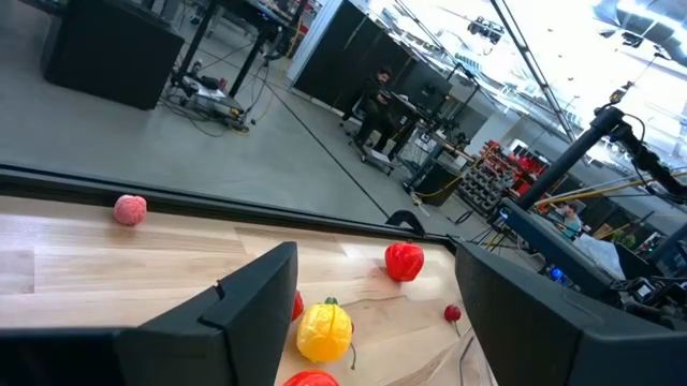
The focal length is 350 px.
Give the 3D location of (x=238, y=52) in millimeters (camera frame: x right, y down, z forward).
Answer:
(-1280, -1725, 4115)

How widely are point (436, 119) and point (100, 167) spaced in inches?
133.60

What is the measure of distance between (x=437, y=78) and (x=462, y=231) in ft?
6.180

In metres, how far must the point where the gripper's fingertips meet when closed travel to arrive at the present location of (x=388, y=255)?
0.421

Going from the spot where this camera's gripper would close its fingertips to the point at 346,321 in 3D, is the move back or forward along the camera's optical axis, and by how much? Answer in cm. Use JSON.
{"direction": "forward", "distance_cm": 19.0}

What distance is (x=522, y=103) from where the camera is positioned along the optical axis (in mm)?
4234

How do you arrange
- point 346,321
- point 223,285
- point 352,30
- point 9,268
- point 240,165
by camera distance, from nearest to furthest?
point 223,285, point 9,268, point 346,321, point 240,165, point 352,30

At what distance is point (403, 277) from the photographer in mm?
509

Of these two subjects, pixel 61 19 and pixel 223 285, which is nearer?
pixel 223 285

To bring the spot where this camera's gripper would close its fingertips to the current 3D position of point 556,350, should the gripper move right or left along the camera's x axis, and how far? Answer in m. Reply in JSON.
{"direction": "right", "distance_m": 0.028}

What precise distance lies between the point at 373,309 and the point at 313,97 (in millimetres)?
4322

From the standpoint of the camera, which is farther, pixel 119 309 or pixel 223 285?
pixel 119 309

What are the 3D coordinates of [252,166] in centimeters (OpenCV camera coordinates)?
(-71.5, -23.0, 265.7)

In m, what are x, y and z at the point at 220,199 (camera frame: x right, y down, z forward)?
(-0.141, 0.004, 0.389)

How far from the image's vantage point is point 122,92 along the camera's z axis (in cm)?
218.5

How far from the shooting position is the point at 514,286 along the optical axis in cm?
7.5

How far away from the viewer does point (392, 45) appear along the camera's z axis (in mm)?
4224

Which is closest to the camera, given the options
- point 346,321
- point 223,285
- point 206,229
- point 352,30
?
point 223,285

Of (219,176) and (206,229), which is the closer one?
(206,229)

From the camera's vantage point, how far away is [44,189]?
0.905 feet

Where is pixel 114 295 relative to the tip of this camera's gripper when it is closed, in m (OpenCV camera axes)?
(-0.178, 0.052, 0.139)

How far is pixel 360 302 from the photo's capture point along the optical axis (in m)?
0.410

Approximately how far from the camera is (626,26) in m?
3.125

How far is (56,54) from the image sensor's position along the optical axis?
1.861 meters

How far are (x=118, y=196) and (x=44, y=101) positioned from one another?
86.42 inches

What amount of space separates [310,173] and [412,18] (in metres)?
2.692

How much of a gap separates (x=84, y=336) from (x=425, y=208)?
13.295ft
